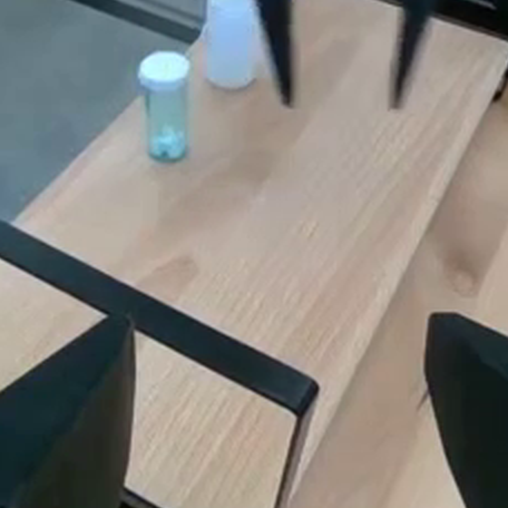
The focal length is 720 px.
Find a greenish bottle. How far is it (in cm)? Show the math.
Pixel: (163, 108)
Opposite edges: (163, 52), (163, 161)
Apparent size = 161 - 52 = 109 px
Physical size: about 6.4 cm
Depth = focal length * physical size / apparent size = 720 * 6.4 / 109 = 42.3 cm
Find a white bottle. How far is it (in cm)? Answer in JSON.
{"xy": [230, 30], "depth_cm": 44.7}
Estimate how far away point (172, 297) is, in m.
0.361
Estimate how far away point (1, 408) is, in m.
0.073
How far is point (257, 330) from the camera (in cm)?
35.0
